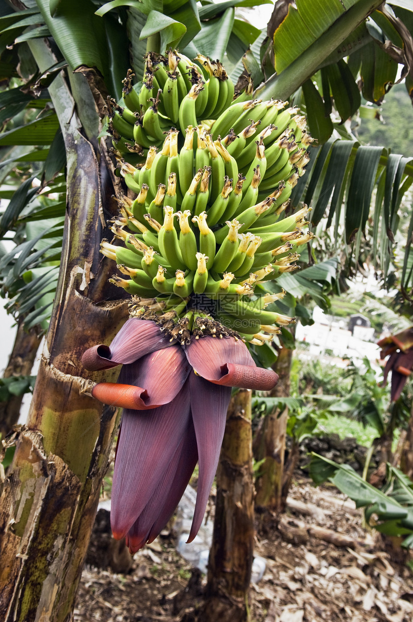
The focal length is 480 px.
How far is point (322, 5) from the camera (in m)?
0.977
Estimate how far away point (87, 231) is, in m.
0.970
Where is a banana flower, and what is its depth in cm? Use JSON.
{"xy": [168, 420], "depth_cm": 68.8}
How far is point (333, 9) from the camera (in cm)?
98.4
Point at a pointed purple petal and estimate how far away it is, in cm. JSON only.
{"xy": [206, 436], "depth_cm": 68.6}
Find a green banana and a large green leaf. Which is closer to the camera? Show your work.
Green banana: pixel (215, 168), depth ~ 81.0 cm
Large green leaf: pixel (360, 189), depth ~ 127.5 cm
Depths: 81.0 < 127.5
Answer: green banana
